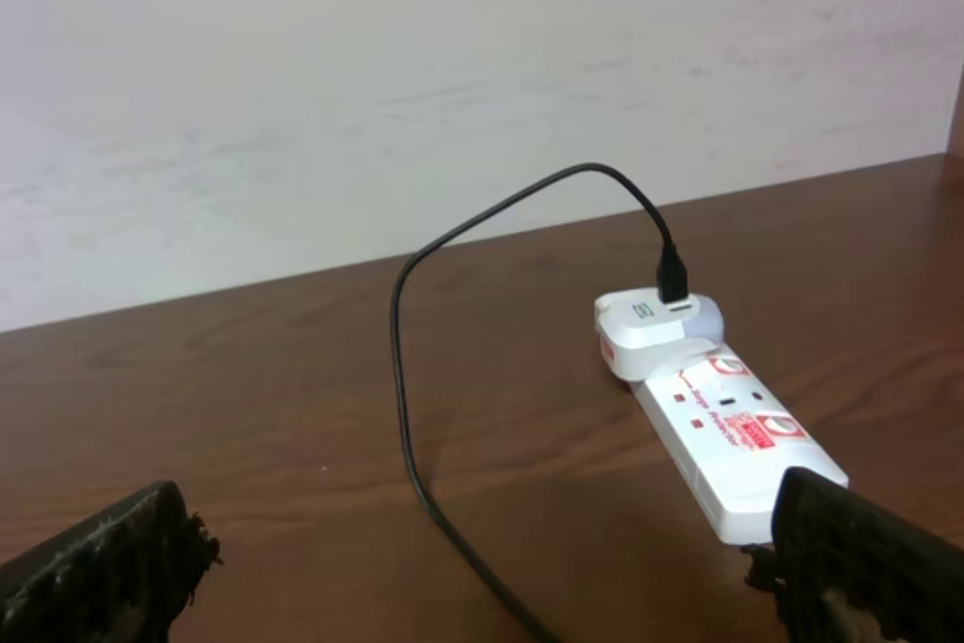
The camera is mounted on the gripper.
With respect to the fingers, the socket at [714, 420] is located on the right.
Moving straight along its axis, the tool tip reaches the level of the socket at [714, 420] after 19 centimeters.
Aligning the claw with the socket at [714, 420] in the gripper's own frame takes 13 centimeters to the right and 11 centimeters down.
